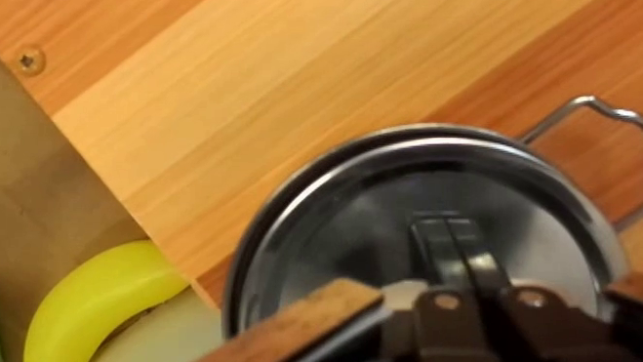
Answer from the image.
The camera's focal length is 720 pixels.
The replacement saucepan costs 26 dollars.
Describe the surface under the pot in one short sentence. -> The pot is on a wooden surface with lighter and darker bands.
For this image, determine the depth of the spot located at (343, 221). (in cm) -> about 17.4 cm
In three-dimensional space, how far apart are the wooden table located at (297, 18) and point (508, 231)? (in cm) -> about 7.8 cm
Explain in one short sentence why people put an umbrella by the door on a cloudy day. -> They do it so they remember to take it in case it rains.
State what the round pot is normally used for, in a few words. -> Cooking food
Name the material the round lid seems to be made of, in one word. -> Metal
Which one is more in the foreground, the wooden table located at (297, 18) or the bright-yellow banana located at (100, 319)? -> the wooden table
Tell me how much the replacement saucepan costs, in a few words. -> 26 dollars
